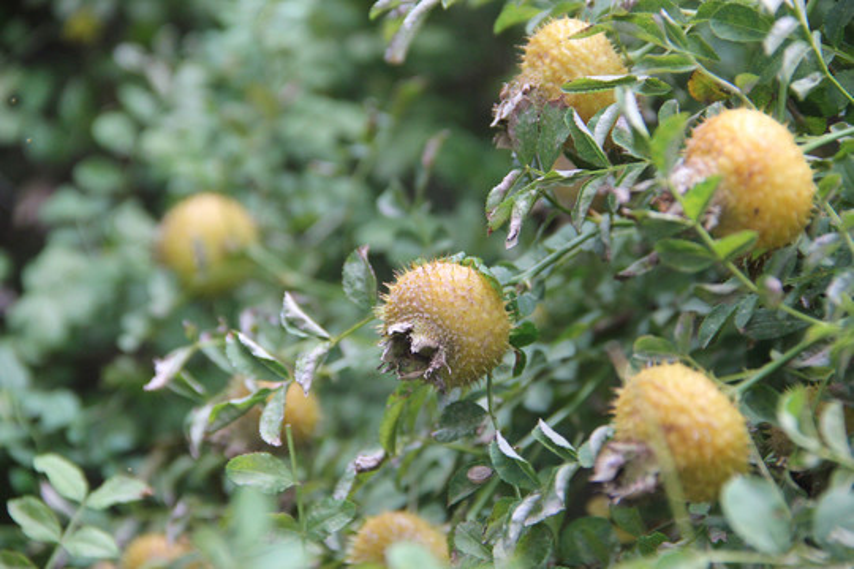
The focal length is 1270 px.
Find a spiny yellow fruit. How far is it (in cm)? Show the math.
Pixel: (753, 176)
Opposite edges: (712, 117), (796, 237)
Span in the image = √((796 − 712)² + (237 − 117)²) = 146 px
Actual span ≈ 3.6 cm
Distance = focal length × actual span / span in the image = 1270 × 3.6 / 146 = 31.3 cm
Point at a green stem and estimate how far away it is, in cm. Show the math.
Pixel: (739, 272)
Opposite edges: (666, 184), (826, 324)
Span in the image = √((826 − 666)² + (324 − 184)²) = 213 px
Actual span ≈ 5.3 cm
Distance = focal length × actual span / span in the image = 1270 × 5.3 / 213 = 31.6 cm
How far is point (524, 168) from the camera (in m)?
0.356
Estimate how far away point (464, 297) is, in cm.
34.6
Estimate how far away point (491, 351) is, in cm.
34.7
